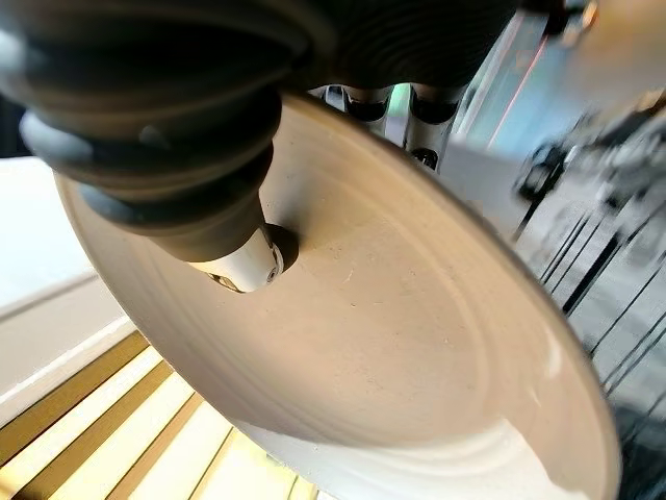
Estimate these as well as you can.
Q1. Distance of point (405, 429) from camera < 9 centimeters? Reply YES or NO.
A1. NO.

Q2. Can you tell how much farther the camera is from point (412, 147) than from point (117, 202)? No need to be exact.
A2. About 7 centimeters.

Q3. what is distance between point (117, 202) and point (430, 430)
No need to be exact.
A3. About 15 centimeters.

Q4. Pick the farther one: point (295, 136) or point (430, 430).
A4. Point (430, 430).

